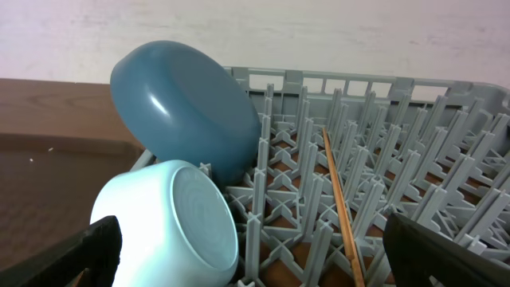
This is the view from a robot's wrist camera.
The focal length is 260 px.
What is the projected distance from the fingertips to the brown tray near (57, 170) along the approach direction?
about 24.0 cm
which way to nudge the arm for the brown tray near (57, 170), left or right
left
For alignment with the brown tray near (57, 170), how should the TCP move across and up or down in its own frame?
left by 27.7 cm, down by 11.6 cm
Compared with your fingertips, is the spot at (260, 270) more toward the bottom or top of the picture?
bottom
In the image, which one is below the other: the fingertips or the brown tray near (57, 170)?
the fingertips
